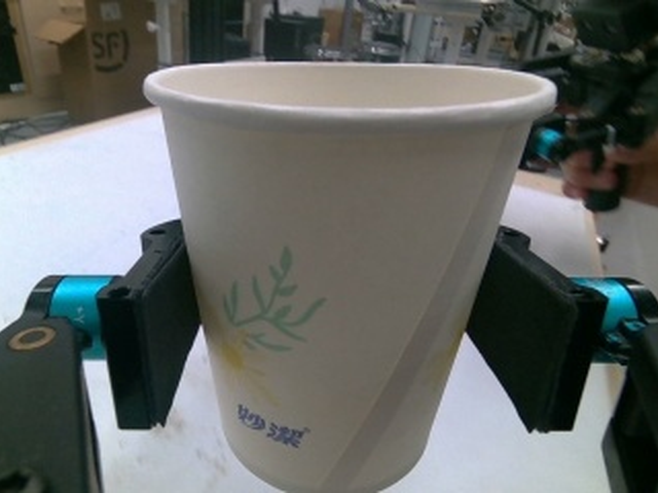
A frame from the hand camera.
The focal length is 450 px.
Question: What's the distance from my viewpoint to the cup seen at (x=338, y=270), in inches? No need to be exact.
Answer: 3 in.

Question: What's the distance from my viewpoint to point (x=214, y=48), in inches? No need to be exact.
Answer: 52 in.

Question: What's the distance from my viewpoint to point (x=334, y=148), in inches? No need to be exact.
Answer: 2 in.

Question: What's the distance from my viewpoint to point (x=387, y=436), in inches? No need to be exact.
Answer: 3 in.

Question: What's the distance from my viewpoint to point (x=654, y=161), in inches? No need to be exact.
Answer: 12 in.

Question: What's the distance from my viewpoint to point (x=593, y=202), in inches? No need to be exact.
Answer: 13 in.

